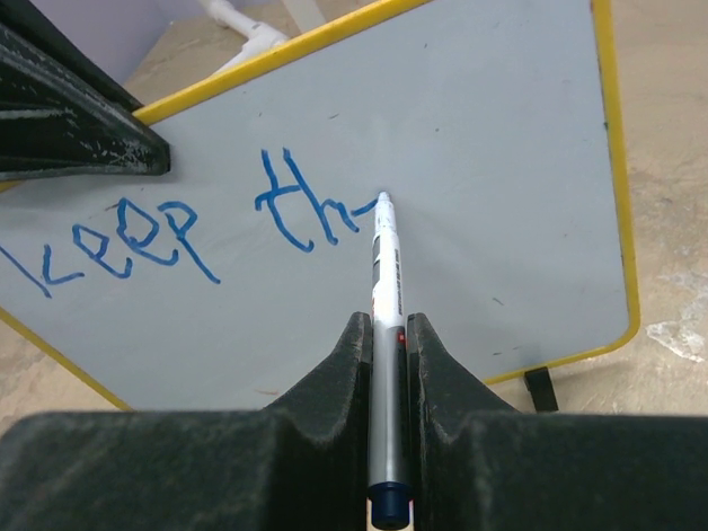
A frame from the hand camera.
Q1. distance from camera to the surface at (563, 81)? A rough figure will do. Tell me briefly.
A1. Estimated at 7in.

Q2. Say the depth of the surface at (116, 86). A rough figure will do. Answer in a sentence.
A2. The camera is 7in from the surface at (116, 86).

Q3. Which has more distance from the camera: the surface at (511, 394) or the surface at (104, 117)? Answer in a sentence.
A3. The surface at (511, 394) is the more distant one.

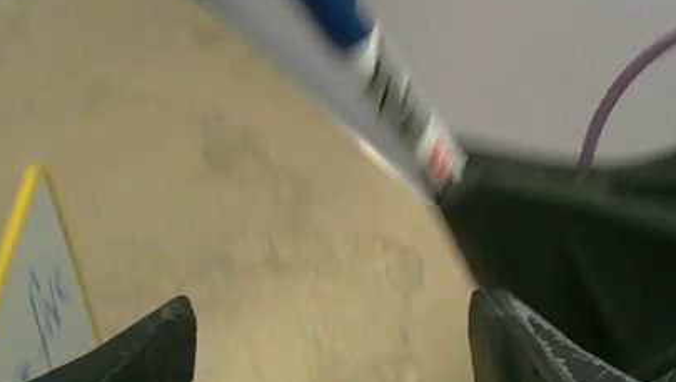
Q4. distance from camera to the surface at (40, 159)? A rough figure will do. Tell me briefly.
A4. Estimated at 26in.

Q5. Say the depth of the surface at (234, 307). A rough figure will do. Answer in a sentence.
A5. The camera is 25in from the surface at (234, 307).

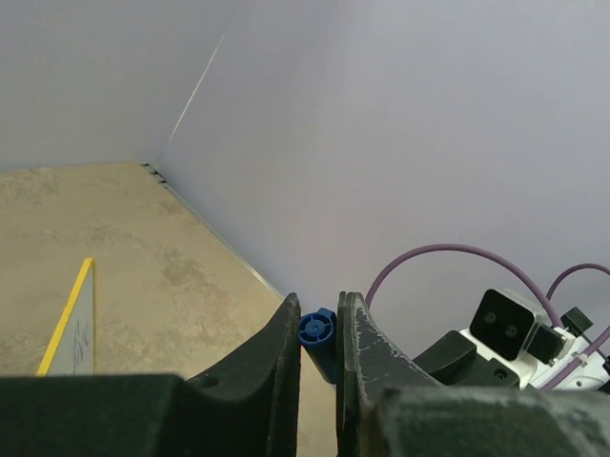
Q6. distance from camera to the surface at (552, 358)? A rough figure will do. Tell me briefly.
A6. Estimated at 10in.

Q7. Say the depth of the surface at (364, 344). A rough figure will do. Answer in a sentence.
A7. The camera is 4in from the surface at (364, 344).

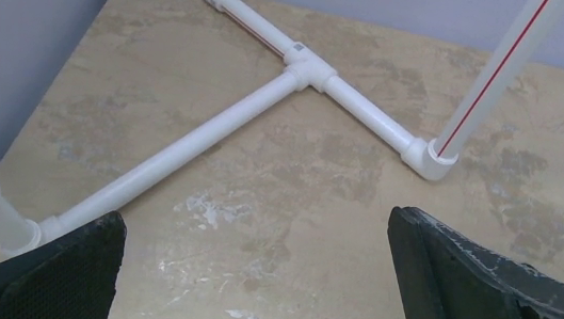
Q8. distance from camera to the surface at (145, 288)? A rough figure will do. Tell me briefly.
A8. Estimated at 17in.

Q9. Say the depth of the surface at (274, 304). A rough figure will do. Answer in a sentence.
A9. The camera is 17in from the surface at (274, 304).

